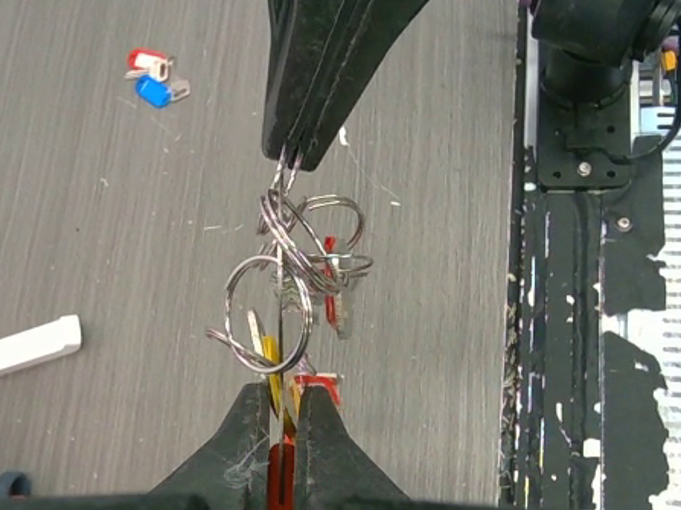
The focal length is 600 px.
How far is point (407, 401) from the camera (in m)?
0.480
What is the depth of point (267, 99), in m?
0.140
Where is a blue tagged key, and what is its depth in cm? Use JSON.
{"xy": [157, 95], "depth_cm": 61.2}
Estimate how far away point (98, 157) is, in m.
0.618
